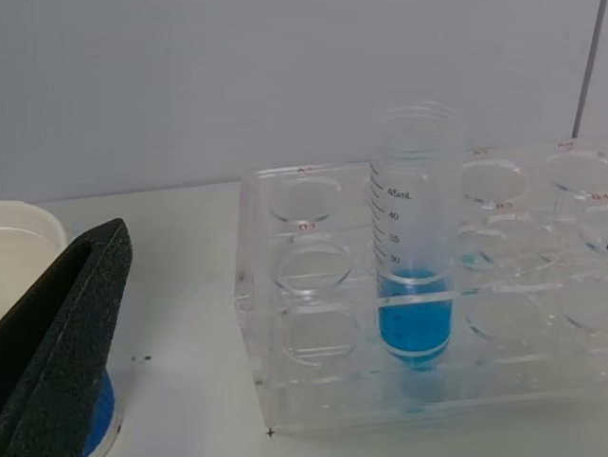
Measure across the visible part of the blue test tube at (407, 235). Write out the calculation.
Actual size: about 2.8 cm
Edge pixels: (371, 234), (455, 238)
Size in the image = sqrt((455 - 371)^2 + (238 - 234)^2) = 84 px
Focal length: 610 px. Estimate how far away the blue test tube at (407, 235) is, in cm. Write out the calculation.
Depth = focal length * actual size / size in the image = 610 * 2.8 / 84 = 20.3 cm
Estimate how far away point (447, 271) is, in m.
0.211
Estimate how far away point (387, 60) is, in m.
0.336
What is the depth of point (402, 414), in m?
0.265
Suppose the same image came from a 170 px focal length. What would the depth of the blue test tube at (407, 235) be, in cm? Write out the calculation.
Depth = focal length * actual size / size in the image = 170 * 2.8 / 84 = 5.7 cm
